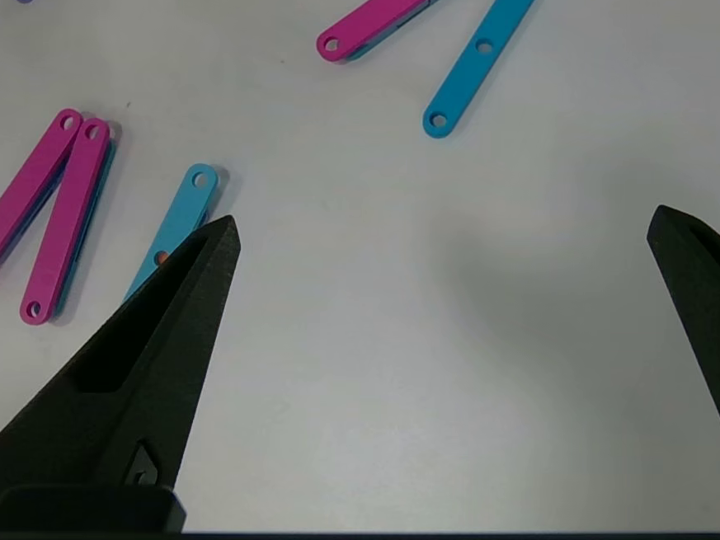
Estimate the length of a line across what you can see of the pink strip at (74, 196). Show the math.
Actual span ~ 12.8 cm
Opposite edges: (32, 324), (100, 120)
Span in the image = sqrt((100 - 32)**2 + (324 - 120)**2) = 215 px
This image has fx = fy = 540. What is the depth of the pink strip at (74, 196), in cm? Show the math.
Depth = focal length * actual span / span in the image = 540 * 12.8 / 215 = 32.1 cm
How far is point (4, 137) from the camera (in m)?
0.35
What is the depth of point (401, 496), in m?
0.27
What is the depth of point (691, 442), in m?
0.25
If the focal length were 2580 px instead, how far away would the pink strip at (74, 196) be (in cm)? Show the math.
Depth = focal length * actual span / span in the image = 2580 * 12.8 / 215 = 153.6 cm
